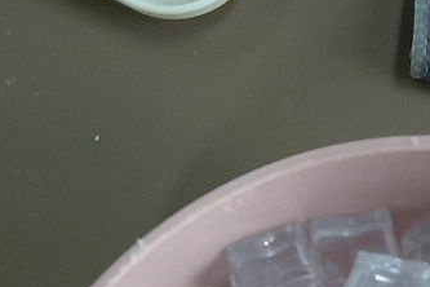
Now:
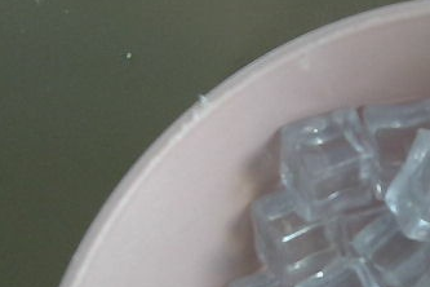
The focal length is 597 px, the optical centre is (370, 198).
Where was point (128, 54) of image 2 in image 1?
[96, 137]
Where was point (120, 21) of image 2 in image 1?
[89, 103]
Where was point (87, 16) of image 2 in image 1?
[56, 98]
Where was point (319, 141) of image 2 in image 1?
[265, 258]
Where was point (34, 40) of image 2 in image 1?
[5, 122]
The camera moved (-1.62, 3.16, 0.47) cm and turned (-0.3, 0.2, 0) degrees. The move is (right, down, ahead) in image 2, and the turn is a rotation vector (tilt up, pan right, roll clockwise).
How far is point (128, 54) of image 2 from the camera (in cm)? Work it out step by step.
Match in image 1: (96, 137)
Lens distortion: small
Without the rotation = (96, 137) rotated by (0.3, -0.2, 0) degrees = (93, 134)
Shift in y = 134 - 54 = 80 px
Pixels from centre = 134 - 198 = -64 px
Depth = (focal length * move down - pixels from centre * move ahead) / shift = (597 * 3.16 - (-64) * 0.47) / 80 = (1886.52 - (-30.08)) / 80 = 1916.6 / 80 = 24.0 cm
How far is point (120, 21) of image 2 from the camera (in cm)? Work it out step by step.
Match in image 1: (89, 103)
Lens distortion: small
Without the rotation = (89, 103) rotated by (0.3, -0.2, 0) degrees = (86, 100)
Shift in y = 100 - 21 = 79 px
Pixels from centre = 100 - 198 = -98 px
Depth = (focal length * move down - pixels from centre * move ahead) / shift = (597 * 3.16 - (-98) * 0.47) / 79 = (1886.52 - (-46.06)) / 79 = 1932.58 / 79 = 24.5 cm
